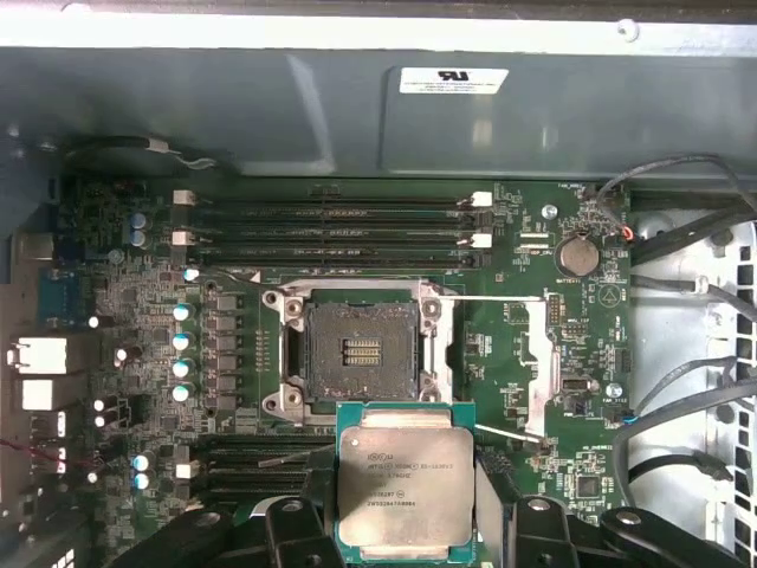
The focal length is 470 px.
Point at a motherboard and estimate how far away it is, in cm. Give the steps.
Location: (234, 308)
Opposite edges: (19, 372), (629, 366)
Size in the image = √((629 - 19)² + (372 - 366)²) = 610 px
Physical size ≈ 30.3 cm
Depth = focal length · physical size / size in the image = 470 · 30.3 / 610 = 23.3 cm
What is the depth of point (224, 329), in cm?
24.2
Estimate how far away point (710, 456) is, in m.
0.260
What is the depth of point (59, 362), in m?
0.216
